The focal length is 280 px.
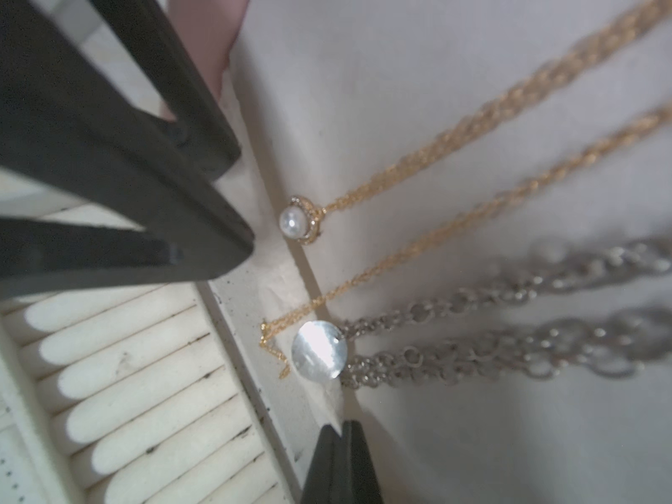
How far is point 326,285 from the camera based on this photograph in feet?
0.312

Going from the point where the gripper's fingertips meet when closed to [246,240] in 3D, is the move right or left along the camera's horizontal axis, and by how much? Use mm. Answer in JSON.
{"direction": "left", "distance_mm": 19}

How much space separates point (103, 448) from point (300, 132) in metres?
0.126

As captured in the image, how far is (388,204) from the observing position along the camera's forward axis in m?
0.072

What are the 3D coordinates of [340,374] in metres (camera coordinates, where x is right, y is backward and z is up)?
(0.001, -0.089, -0.037)

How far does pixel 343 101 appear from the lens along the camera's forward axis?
7.2 cm

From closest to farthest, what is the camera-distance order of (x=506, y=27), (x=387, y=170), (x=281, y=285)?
(x=506, y=27), (x=387, y=170), (x=281, y=285)

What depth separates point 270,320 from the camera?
10.9cm

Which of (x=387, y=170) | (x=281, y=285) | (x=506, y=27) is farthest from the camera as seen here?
(x=281, y=285)

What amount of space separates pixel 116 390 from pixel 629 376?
5.84 inches

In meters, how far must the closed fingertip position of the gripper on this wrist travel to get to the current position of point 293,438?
0.032

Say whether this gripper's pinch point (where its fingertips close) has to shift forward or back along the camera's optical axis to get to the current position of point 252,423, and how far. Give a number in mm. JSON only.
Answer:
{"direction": "forward", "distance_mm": 23}

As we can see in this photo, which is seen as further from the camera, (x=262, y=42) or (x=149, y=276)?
(x=262, y=42)

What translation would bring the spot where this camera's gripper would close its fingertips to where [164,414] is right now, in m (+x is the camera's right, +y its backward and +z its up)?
(-0.068, -0.015, -0.004)

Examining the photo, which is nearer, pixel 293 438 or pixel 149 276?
pixel 149 276

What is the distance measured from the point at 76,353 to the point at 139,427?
0.115 ft

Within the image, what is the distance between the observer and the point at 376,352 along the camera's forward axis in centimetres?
8.5

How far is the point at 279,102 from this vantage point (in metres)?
0.086

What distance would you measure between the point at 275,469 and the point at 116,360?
0.075 meters

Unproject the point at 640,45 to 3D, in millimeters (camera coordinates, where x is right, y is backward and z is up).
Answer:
(42, -41, 27)

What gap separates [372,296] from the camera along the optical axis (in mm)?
83

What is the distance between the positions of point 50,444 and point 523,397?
0.482 ft

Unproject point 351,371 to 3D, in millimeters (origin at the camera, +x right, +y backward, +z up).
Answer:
(5, -93, -37)

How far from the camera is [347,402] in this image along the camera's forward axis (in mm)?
96

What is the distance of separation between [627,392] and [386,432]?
6.3cm

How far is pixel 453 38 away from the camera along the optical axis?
0.177 ft
